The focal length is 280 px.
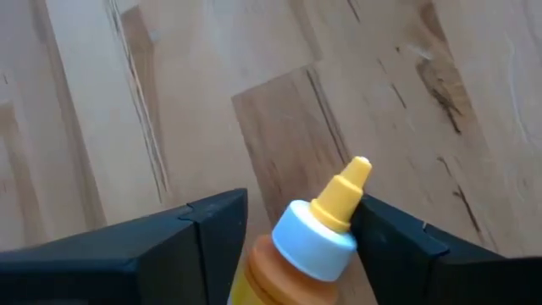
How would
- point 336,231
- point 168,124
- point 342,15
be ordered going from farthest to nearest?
point 168,124 → point 342,15 → point 336,231

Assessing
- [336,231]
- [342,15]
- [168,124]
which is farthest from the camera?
[168,124]

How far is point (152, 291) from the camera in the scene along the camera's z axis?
0.129 feet

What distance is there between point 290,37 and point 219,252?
0.277 feet

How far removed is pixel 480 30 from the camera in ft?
0.306

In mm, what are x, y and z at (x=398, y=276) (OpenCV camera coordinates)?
(32, 32, 71)

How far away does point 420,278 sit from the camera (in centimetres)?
6.2

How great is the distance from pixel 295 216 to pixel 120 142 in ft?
0.321

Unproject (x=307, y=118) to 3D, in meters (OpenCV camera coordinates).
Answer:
(0.013, -0.013, 0.109)

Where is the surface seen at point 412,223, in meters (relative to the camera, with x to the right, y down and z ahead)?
(0.037, 0.019, 0.074)

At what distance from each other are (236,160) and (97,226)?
0.084m

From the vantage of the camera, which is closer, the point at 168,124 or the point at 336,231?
the point at 336,231

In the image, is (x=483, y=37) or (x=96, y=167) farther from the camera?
(x=96, y=167)

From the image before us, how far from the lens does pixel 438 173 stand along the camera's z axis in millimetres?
97

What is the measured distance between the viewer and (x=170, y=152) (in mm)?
126

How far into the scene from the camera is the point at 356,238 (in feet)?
0.314

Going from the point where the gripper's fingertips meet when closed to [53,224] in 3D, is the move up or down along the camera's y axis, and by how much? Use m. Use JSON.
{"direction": "down", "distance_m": 0.020}

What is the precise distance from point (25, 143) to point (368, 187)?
0.586ft

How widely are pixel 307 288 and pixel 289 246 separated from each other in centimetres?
1.3

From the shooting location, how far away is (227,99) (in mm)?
117

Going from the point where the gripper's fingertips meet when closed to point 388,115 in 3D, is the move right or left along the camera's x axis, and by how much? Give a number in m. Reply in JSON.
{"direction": "right", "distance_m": 0.031}

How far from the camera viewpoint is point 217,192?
0.120 m

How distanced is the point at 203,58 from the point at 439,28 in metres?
0.093

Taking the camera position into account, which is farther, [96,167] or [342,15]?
[96,167]

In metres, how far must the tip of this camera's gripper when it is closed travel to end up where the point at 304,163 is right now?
0.014

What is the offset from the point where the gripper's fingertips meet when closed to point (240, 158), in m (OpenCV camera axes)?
(-0.025, -0.016, 0.007)

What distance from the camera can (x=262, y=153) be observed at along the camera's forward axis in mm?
114
